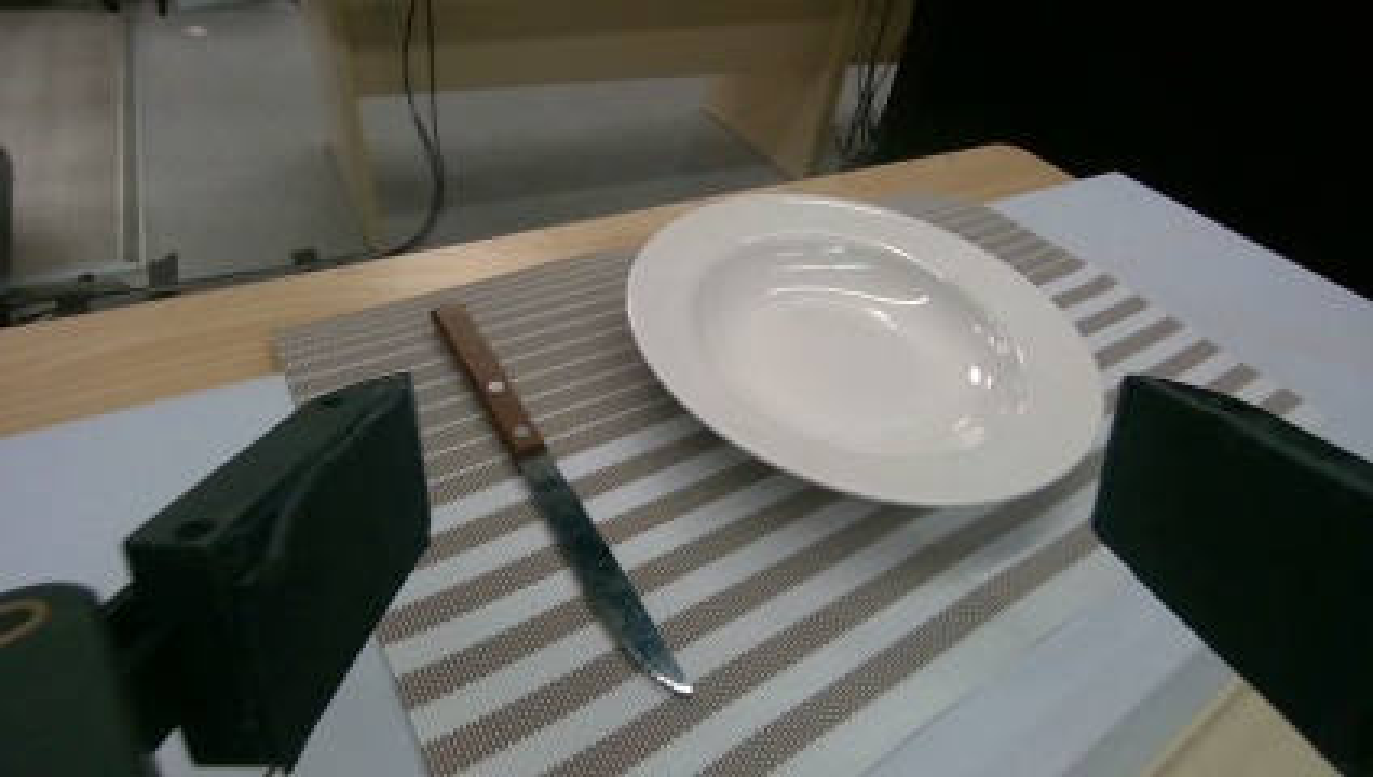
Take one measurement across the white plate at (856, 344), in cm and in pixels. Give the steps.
Real size ~ 20.6 cm
Edges: (638, 259), (1089, 440)
Size in pixels = sqrt((1089 - 638)**2 + (440 - 259)**2) = 486 px
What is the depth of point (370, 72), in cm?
130.4
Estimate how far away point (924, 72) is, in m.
1.382
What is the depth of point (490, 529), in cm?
25.2
